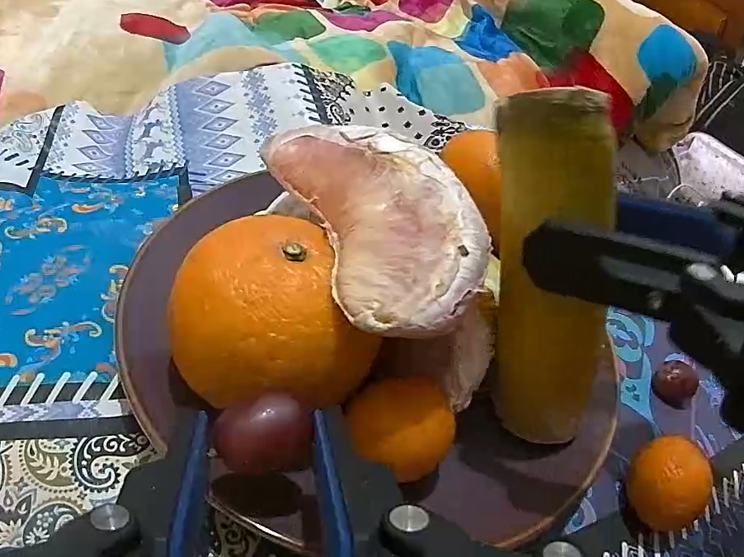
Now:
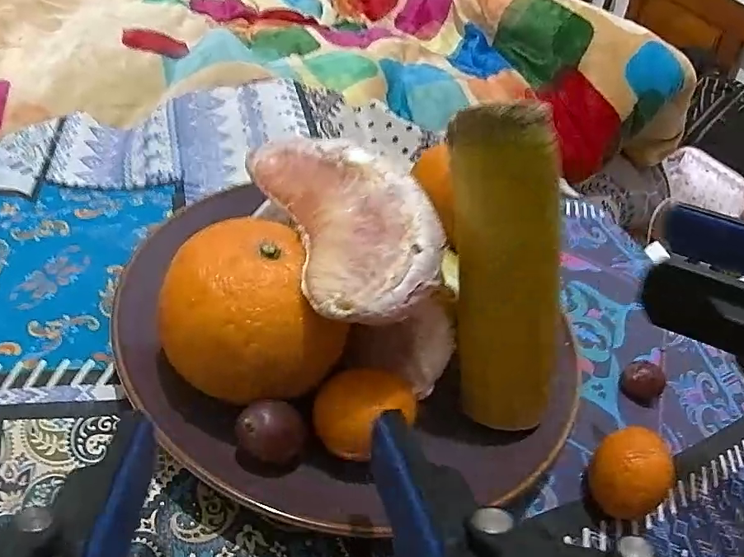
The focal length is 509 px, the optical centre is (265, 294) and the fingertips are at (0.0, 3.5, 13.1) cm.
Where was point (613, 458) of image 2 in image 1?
[654, 467]
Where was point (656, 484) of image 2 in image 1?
[697, 492]
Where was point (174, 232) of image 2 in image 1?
[182, 228]
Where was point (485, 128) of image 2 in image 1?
[536, 117]
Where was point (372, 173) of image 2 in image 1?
[405, 164]
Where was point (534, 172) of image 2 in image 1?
[591, 164]
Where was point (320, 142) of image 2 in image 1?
[341, 129]
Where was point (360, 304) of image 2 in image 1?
[401, 316]
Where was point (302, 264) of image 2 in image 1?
[331, 267]
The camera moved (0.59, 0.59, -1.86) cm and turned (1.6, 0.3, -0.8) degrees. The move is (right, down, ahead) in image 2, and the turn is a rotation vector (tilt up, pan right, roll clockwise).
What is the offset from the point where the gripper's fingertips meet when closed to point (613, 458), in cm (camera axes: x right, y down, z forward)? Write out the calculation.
Same point in image 1: (654, 467)
Lens distortion: too large to triangulate
Depth by eye ≈ 14.7 cm
Right of the camera ≈ 12.8 cm
Down from the camera ≈ 6.0 cm
From the fingertips = (right, down, depth) − fingertips = (12.8, 6.0, 14.7) − (0.0, 3.5, 13.1) = (12.8, 2.5, 1.6) cm
Is that point where the fingertips would close? no
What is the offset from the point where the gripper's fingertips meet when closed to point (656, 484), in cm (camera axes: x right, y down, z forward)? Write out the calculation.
Same point in image 1: (697, 492)
Lens distortion: too large to triangulate
Depth by eye ≈ 13.4 cm
Right of the camera ≈ 14.3 cm
Down from the camera ≈ 6.9 cm
From the fingertips = (right, down, depth) − fingertips = (14.3, 6.9, 13.4) − (0.0, 3.5, 13.1) = (14.3, 3.4, 0.3) cm
Is that point where the fingertips would close? no
